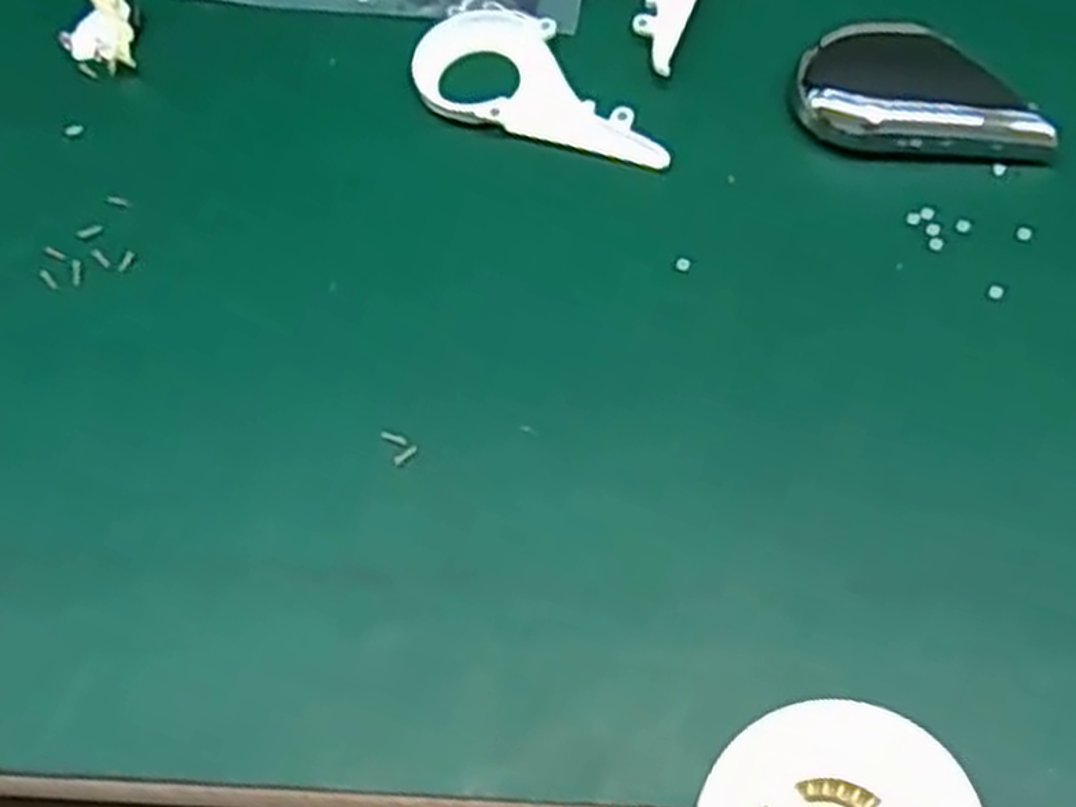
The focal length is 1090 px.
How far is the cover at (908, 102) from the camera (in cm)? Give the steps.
Edges: (793, 114), (1056, 128)
Real span ≈ 8.5 cm
Span in pixels = √((1056 − 793)² + (128 − 114)²) = 263 px
Distance from the camera = focal length × real span ÷ span in pixels = 1090 × 8.5 ÷ 263 = 35.2 cm
